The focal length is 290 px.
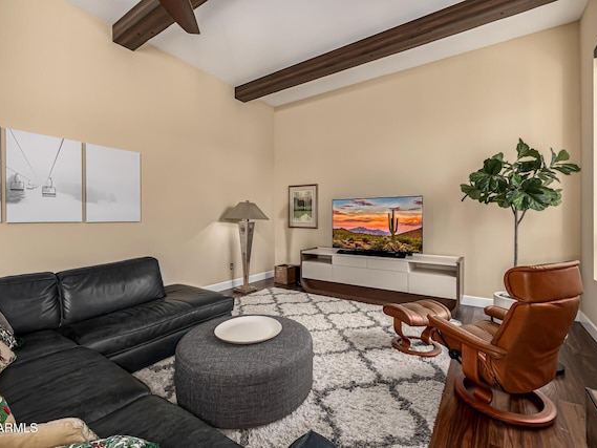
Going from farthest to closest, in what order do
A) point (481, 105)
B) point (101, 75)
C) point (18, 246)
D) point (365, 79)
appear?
point (365, 79) > point (481, 105) > point (101, 75) > point (18, 246)

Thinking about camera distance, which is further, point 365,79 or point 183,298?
point 365,79

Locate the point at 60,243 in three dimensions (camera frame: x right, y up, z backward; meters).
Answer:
(-2.34, -0.20, -2.84)

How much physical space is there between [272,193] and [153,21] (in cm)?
319

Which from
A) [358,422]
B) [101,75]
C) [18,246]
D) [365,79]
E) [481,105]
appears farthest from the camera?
[365,79]

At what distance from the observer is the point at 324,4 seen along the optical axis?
115 inches

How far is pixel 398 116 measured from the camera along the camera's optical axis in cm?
429

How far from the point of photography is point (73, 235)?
2933 millimetres

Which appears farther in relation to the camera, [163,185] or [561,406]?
[163,185]

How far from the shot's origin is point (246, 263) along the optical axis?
4439 mm

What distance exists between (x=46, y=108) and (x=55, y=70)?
1.27 ft

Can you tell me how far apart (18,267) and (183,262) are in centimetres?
167

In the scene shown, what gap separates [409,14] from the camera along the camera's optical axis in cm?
304

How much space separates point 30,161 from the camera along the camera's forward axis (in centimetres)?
262

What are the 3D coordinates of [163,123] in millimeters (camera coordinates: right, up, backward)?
(-1746, 1298, -3721)

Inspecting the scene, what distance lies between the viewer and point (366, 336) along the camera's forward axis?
2790 mm

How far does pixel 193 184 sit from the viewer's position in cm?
412

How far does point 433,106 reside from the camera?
4.01 metres

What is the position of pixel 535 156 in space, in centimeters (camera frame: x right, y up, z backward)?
(223, 63, -272)

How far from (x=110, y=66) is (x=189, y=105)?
1012 mm

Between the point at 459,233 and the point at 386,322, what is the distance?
1.65 m

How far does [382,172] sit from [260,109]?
8.24ft

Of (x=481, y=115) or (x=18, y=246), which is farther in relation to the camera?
(x=481, y=115)
